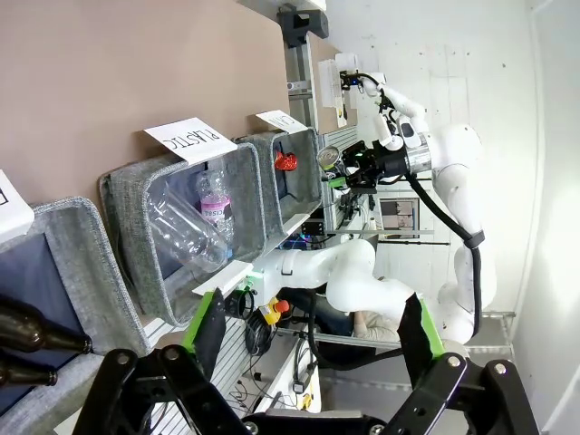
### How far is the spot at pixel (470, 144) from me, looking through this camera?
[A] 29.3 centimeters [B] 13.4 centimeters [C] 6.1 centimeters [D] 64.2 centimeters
D

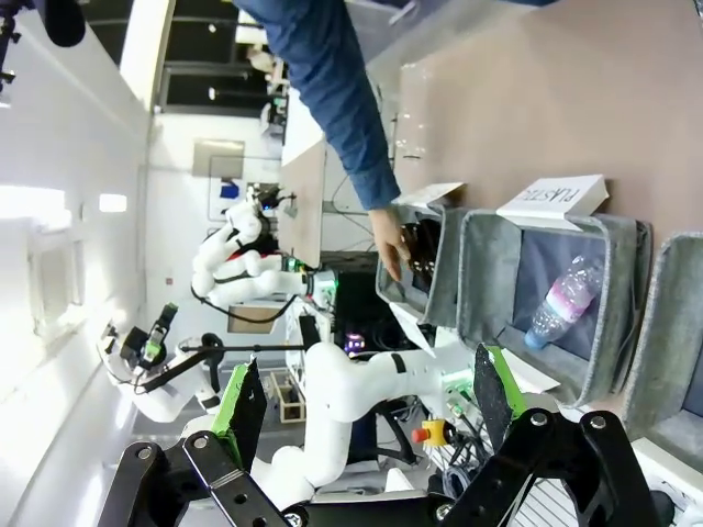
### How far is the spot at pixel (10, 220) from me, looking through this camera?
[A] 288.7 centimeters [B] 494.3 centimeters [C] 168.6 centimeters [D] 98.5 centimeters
C

